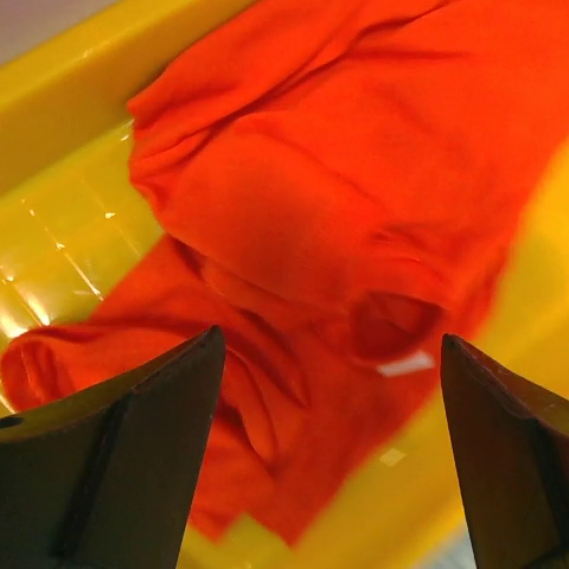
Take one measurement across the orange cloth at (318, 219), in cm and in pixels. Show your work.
Real size: about 20.0 cm
Opposite edges: (135, 122), (487, 309)
Apparent size = sqrt((487 - 135)^2 + (309 - 122)^2) = 399 px
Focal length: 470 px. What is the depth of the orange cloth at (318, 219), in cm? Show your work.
Depth = focal length * real size / apparent size = 470 * 20.0 / 399 = 23.6 cm
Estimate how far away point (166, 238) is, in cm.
21.8
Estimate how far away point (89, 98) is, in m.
0.186
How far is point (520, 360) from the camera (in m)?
0.265
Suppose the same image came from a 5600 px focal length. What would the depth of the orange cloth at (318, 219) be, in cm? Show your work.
Depth = focal length * real size / apparent size = 5600 * 20.0 / 399 = 280.7 cm
